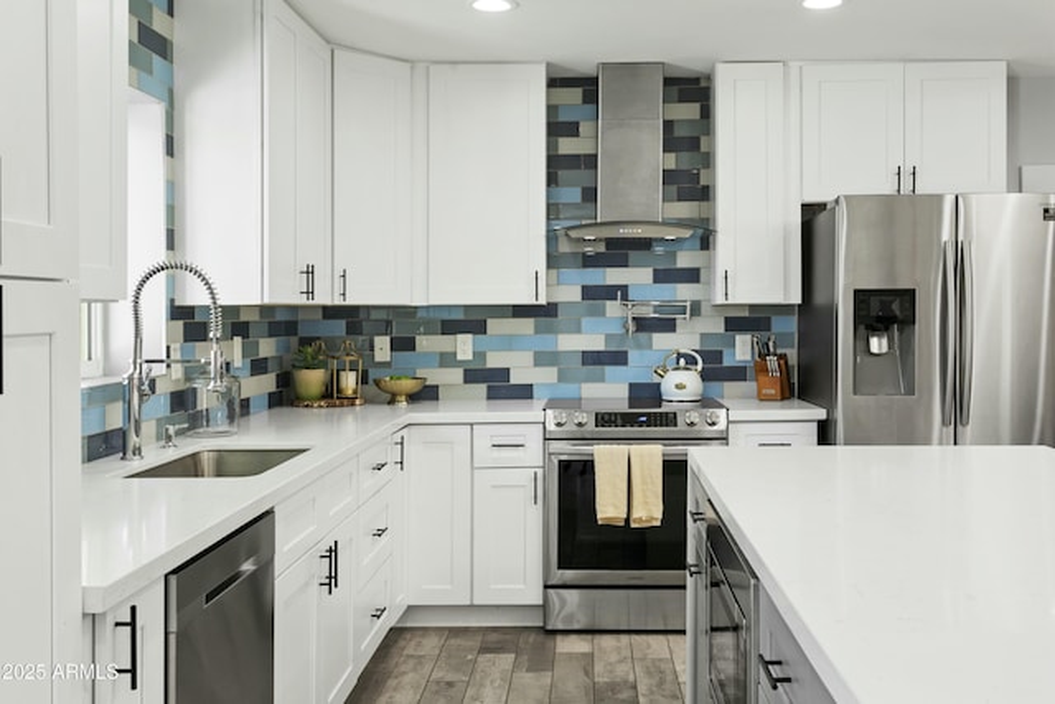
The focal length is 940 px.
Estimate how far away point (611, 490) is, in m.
3.77
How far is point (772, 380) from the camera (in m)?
4.25
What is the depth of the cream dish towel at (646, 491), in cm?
375.6
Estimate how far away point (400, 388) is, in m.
4.18
